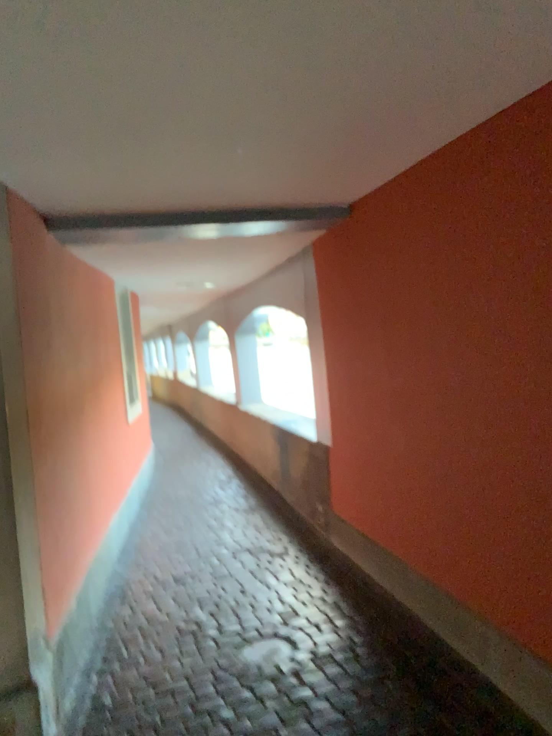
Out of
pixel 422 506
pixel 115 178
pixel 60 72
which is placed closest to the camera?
pixel 60 72

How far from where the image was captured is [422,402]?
9.10 feet

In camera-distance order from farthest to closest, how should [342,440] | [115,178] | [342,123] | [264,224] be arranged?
[342,440] > [264,224] > [115,178] > [342,123]

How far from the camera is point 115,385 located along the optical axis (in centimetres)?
489

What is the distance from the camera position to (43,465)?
2686 millimetres

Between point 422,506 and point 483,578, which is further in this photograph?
point 422,506

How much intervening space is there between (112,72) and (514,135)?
1257 mm

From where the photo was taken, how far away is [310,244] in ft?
12.7

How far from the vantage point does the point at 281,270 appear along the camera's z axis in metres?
4.61

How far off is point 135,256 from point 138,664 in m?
2.16

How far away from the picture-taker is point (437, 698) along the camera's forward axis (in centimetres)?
234

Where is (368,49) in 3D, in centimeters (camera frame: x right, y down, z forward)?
(22, -75, 149)

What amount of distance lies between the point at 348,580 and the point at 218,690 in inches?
44.6

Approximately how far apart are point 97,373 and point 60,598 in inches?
74.5

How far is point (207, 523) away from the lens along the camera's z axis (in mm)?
4816

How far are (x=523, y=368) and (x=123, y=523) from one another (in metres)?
3.21

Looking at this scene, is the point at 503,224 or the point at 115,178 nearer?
the point at 503,224

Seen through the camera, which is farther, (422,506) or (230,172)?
(422,506)

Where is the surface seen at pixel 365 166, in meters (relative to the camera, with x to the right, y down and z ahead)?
(0.37, -0.79, 2.53)

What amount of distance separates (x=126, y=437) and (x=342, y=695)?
9.70 ft

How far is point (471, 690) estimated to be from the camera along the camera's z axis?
2.36 meters

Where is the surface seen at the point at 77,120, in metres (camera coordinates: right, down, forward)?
(-0.55, -0.67, 1.74)

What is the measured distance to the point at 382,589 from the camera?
10.7ft
